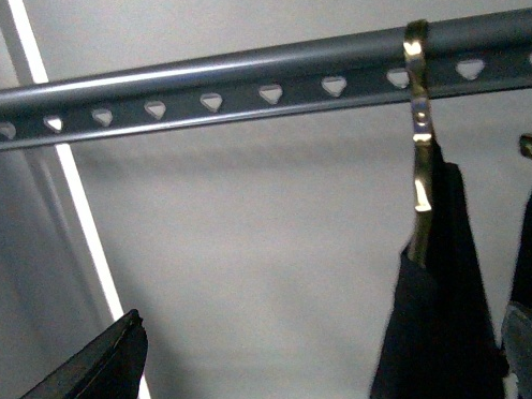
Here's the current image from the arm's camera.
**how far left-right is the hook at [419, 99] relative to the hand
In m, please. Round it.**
right 0.10 meters

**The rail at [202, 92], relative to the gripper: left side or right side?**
left

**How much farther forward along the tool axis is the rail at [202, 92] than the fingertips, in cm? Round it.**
29 centimeters

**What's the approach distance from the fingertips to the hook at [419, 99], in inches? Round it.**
10 inches

